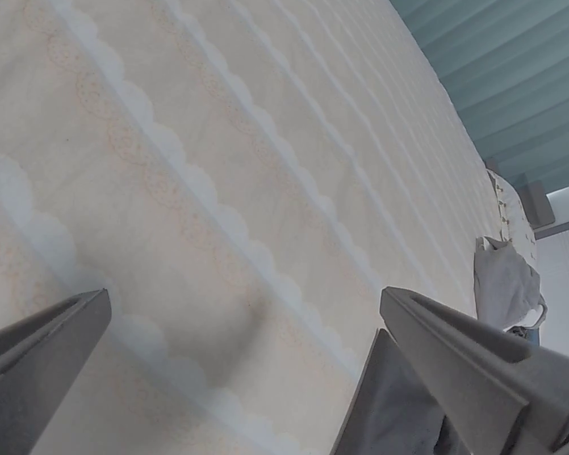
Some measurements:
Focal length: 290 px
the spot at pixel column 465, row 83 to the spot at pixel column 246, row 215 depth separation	109.2 cm
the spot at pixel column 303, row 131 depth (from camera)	23.3 cm
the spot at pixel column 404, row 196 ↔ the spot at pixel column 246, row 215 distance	25.2 cm
